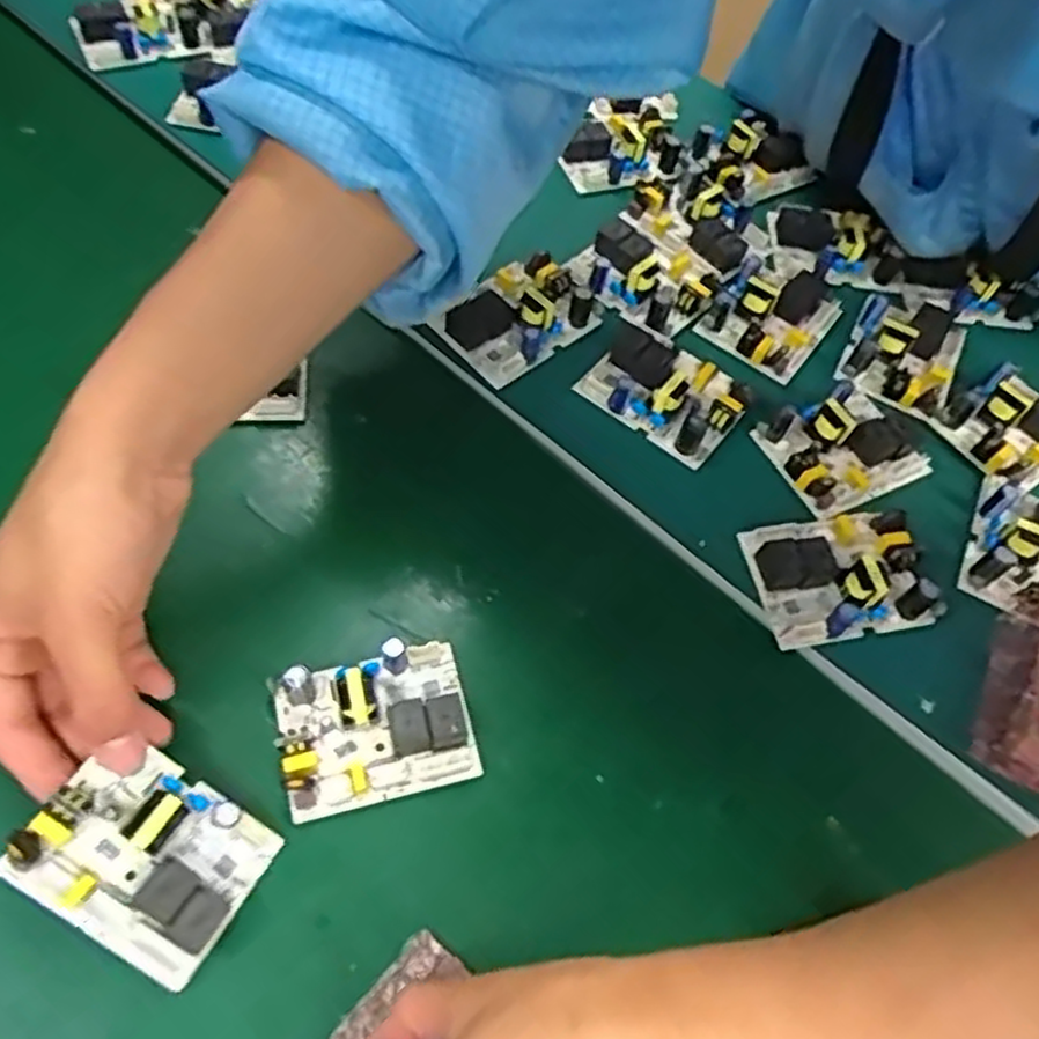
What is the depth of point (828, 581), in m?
0.388
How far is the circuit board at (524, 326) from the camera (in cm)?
46.5
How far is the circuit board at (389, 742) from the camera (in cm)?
35.8
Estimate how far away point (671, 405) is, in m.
0.434
